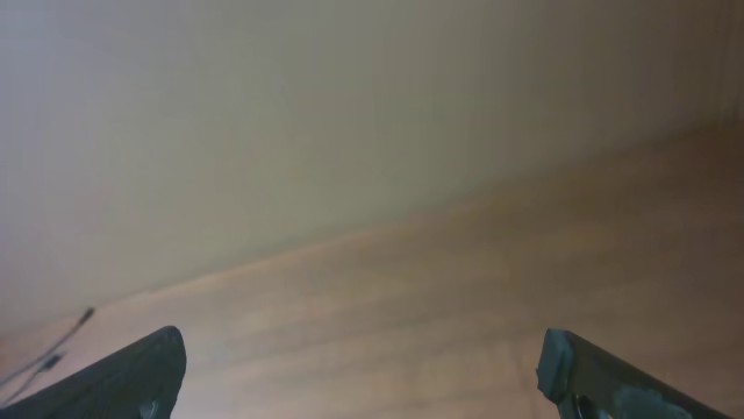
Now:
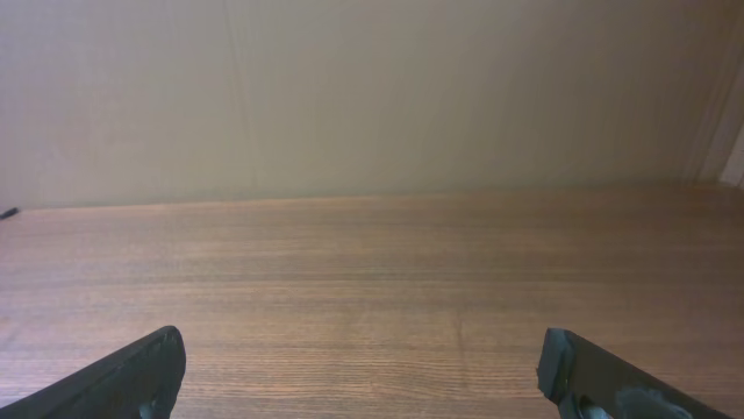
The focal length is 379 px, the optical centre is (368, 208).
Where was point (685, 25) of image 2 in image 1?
out of view
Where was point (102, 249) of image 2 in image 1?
hidden
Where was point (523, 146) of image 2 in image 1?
[540, 134]
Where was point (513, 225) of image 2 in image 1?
[548, 224]
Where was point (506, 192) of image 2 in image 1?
[533, 184]
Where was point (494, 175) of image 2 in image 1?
[517, 168]
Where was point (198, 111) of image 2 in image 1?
[219, 185]
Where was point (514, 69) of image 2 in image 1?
[512, 63]
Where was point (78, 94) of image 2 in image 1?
[111, 199]
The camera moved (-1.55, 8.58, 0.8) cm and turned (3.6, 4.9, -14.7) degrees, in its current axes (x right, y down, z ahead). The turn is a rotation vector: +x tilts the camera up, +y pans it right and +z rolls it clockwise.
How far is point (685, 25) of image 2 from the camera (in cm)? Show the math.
Same point in image 1: out of view, so can't triangulate
Depth: about 51.2 cm
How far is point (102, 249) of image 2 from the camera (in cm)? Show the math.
Same point in image 1: hidden, so can't triangulate
Depth: about 52.3 cm
